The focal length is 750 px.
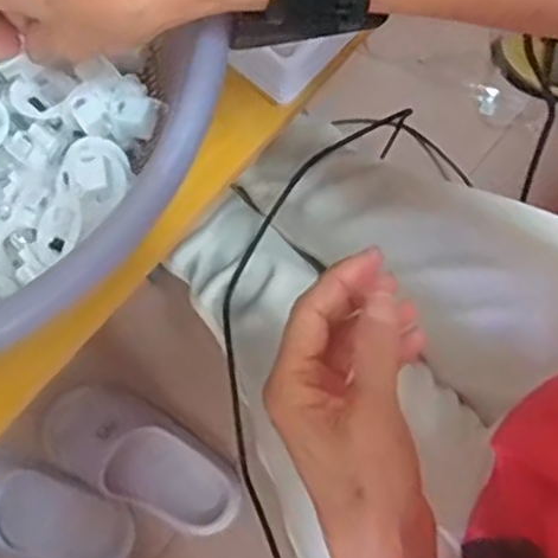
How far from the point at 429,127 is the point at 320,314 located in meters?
0.65

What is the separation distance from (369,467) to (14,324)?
0.482 feet

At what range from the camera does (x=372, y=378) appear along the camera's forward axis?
317 mm

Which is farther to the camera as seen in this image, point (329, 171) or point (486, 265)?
point (329, 171)

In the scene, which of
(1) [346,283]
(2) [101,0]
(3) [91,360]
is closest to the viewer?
(2) [101,0]

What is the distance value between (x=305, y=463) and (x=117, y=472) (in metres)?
0.54

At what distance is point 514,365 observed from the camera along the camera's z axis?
0.52 metres

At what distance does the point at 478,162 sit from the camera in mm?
917

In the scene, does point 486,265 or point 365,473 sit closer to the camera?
point 365,473

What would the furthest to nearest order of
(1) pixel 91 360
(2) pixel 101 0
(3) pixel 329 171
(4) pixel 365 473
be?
(1) pixel 91 360 > (3) pixel 329 171 > (4) pixel 365 473 > (2) pixel 101 0

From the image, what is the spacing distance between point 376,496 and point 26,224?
188 mm

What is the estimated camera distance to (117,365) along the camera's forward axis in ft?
3.14

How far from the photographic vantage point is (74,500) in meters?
0.83

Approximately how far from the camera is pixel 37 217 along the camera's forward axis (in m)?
0.34

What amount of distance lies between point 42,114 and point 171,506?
56.4 centimetres

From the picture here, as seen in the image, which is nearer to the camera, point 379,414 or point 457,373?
point 379,414

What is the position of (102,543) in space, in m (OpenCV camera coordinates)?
(-0.188, 0.274, 0.826)

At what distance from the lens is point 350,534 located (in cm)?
30.5

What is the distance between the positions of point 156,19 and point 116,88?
9.2 cm

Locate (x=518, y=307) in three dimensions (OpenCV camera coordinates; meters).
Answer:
(0.157, 0.016, 0.510)

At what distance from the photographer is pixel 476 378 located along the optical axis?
21.07 inches

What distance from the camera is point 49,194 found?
337 mm

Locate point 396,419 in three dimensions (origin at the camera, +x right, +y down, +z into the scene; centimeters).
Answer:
(4.6, 5.5, 31.3)
